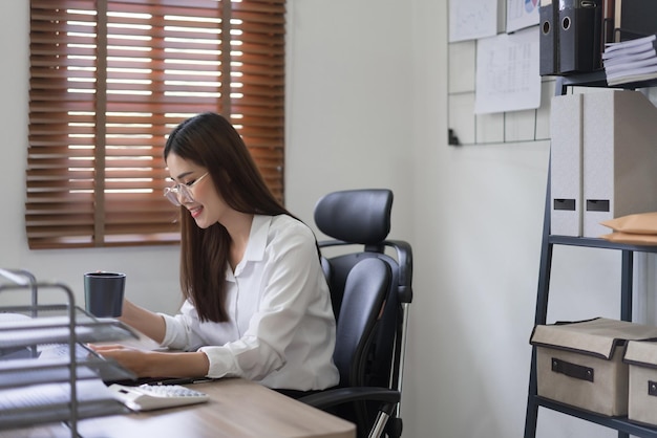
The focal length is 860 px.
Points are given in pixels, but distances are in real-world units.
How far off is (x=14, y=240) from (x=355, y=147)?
1319mm

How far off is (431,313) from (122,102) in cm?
142

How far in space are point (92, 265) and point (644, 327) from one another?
1.78 meters

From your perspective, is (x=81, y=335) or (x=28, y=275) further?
(x=28, y=275)

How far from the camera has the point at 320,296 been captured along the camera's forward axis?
7.40 feet

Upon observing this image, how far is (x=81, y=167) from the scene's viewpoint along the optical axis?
9.54ft

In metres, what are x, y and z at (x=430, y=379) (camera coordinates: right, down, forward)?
(0.40, 0.63, 3.35)

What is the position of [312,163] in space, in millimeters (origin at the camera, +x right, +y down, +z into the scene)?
(-63, -212, 3305)

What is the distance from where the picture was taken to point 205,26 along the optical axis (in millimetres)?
3096

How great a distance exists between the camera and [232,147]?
2225mm

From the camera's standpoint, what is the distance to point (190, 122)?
2.24 meters

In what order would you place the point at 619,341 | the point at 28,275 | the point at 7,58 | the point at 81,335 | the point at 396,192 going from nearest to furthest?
1. the point at 81,335
2. the point at 28,275
3. the point at 619,341
4. the point at 7,58
5. the point at 396,192

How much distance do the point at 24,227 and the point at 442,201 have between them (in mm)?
1525

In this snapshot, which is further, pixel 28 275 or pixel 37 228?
pixel 37 228

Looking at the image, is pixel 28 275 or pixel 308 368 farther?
pixel 308 368

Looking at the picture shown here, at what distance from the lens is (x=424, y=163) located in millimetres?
3412

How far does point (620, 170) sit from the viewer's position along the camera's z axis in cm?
209

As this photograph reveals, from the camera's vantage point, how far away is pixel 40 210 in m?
2.84

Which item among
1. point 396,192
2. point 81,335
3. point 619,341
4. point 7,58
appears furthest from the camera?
point 396,192

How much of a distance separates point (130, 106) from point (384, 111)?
3.34ft

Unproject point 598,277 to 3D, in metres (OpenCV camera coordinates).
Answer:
(0.82, 0.18, 2.61)

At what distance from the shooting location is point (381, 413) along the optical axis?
2.11m

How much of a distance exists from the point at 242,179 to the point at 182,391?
2.44ft
